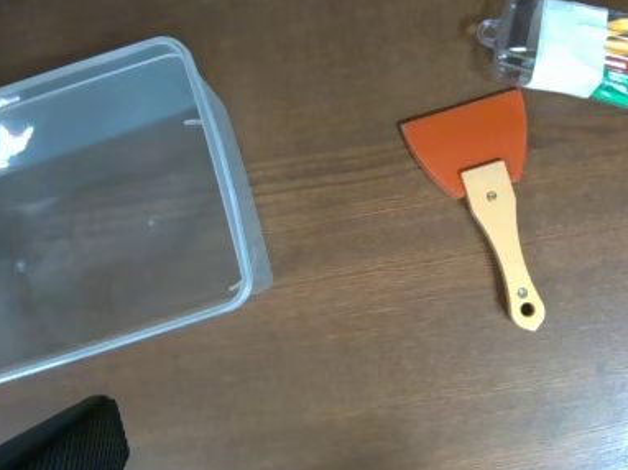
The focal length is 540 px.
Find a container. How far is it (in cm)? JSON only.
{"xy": [566, 43], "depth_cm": 39.5}
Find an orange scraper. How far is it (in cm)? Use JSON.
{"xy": [467, 140], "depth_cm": 41.9}
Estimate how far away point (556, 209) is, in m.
0.417
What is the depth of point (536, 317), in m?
0.396
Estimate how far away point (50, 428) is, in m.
0.079
